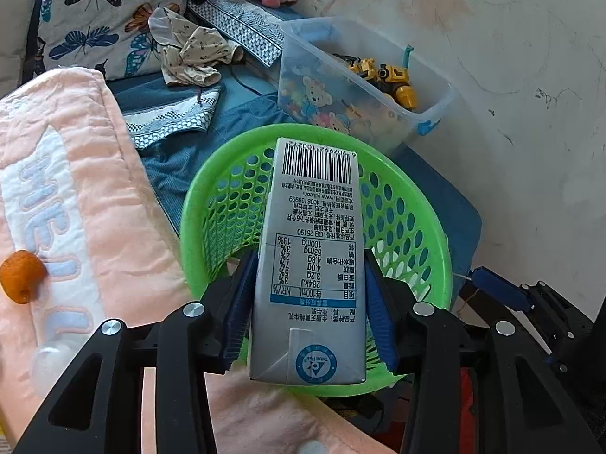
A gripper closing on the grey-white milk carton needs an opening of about 1.6 inches.
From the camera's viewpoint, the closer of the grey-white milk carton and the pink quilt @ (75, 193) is the grey-white milk carton.
